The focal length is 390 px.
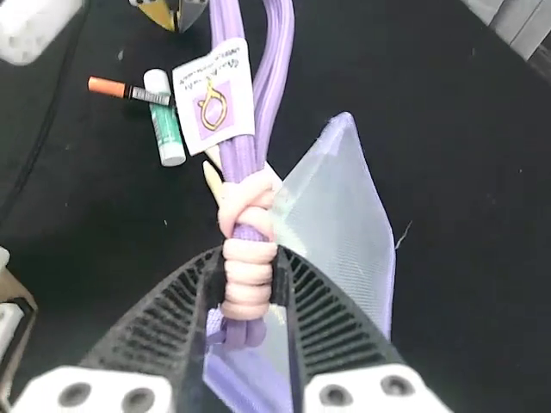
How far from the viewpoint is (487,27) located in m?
0.43

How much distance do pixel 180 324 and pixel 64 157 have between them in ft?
0.94

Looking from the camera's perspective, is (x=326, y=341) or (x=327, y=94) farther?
(x=327, y=94)

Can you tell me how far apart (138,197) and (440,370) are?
286 millimetres

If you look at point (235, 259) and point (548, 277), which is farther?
point (548, 277)

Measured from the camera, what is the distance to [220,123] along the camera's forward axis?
0.13 metres

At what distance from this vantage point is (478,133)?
1.269ft

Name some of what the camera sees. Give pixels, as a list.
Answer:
- clear pouch (336,207)

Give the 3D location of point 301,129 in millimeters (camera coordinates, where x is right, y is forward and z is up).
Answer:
(29, 363, 69)

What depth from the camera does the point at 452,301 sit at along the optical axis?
0.34 meters

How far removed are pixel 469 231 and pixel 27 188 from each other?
0.38 m

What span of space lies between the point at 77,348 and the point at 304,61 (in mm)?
318

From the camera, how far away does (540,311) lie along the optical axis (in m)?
0.34

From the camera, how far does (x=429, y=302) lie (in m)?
0.33

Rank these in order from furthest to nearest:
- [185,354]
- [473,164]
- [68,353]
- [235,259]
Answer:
[473,164]
[68,353]
[235,259]
[185,354]

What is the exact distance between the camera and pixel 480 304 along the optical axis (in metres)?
0.34

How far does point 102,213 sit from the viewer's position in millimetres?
319

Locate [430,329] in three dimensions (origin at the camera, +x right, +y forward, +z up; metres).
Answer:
(0.132, 0.326, -0.105)
